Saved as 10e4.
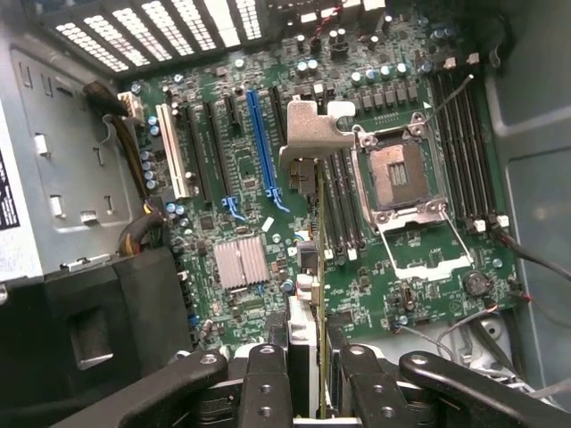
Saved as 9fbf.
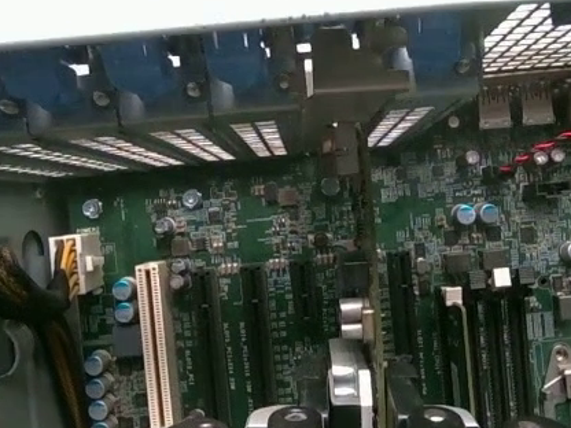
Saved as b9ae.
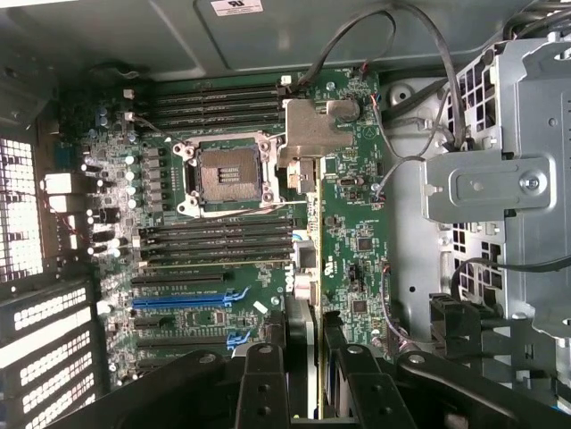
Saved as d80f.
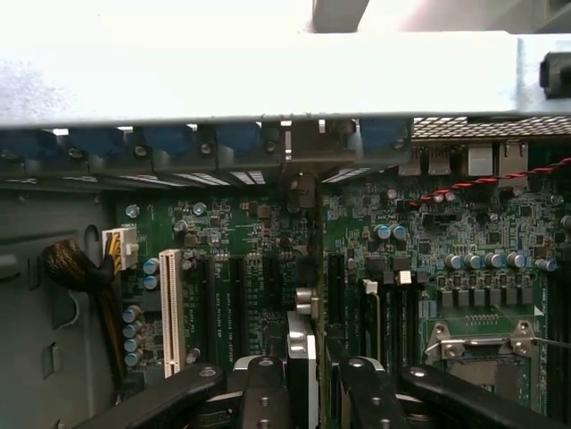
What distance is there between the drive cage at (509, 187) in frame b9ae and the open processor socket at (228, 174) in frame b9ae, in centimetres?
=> 22.8
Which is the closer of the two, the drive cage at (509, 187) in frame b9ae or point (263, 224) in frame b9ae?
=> drive cage at (509, 187) in frame b9ae
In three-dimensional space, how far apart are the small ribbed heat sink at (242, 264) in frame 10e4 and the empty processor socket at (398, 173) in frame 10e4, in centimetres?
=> 16.7
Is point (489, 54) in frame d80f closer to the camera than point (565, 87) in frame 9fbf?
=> yes
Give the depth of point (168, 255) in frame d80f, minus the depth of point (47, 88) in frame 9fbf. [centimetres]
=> 9.3
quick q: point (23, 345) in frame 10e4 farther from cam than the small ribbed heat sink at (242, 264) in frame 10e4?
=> no
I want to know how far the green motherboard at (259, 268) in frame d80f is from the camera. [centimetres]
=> 22.4
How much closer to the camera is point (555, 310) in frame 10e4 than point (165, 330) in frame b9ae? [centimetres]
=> 5.6
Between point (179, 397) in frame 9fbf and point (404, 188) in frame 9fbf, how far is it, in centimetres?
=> 13.0
